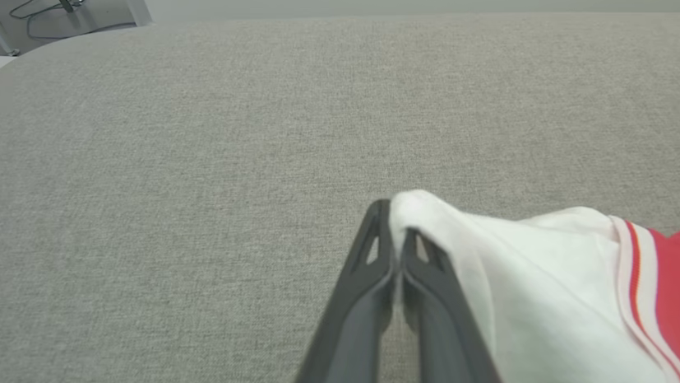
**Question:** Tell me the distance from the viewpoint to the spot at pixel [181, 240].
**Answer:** 21.6 cm.

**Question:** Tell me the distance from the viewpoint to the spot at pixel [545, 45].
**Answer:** 32.4 cm.

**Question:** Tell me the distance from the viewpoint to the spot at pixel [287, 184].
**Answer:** 23.3 cm.

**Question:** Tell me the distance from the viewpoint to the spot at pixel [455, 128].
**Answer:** 25.3 cm.

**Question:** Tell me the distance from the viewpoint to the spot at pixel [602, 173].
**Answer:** 21.9 cm.

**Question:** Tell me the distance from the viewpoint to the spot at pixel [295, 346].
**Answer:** 17.6 cm.

